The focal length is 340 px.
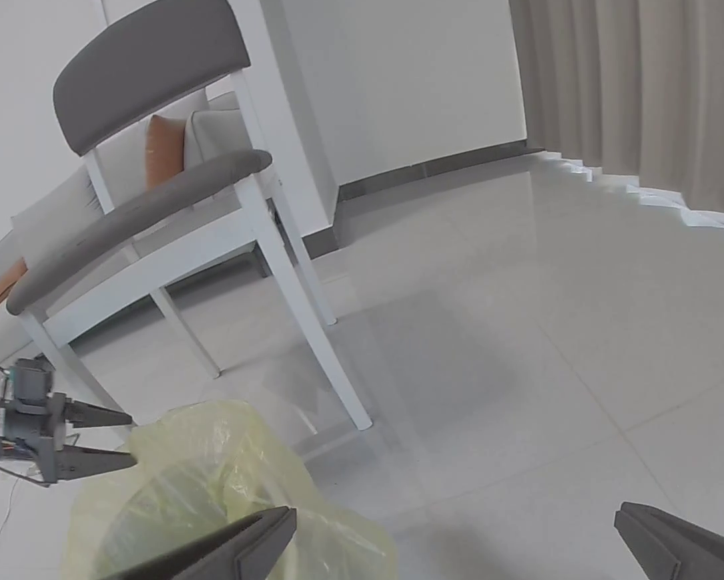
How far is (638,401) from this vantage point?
0.391m

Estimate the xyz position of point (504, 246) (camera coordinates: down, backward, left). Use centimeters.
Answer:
(-13.6, -95.3, -40.7)

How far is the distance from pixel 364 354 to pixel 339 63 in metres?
1.597

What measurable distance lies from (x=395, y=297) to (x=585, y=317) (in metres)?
0.470

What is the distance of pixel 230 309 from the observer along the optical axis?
121.8cm

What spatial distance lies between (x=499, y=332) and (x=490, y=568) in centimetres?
44.0

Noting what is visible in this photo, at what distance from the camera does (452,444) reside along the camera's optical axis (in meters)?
0.469

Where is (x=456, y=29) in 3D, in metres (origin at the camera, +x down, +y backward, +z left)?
(-1.381, -1.567, -0.407)

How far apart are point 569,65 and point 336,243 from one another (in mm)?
1263

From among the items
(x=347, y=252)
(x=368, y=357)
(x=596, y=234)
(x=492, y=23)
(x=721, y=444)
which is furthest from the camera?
(x=492, y=23)

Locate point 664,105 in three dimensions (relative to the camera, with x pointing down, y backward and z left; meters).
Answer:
(-0.648, -0.785, -0.916)

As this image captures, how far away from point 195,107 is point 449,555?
1.845 metres

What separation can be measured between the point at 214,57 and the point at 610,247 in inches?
39.45

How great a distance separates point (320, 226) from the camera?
1.294 metres

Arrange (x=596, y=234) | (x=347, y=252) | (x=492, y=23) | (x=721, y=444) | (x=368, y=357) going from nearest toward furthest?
(x=721, y=444) < (x=368, y=357) < (x=596, y=234) < (x=347, y=252) < (x=492, y=23)

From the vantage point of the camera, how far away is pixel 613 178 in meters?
1.173

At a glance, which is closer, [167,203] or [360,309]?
[167,203]

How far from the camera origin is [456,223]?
120.7 cm

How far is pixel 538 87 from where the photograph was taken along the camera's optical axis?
1558 mm

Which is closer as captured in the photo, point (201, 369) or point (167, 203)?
point (167, 203)

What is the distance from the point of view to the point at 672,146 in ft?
2.687

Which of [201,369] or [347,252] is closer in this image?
[201,369]

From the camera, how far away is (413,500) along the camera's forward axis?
41.8cm
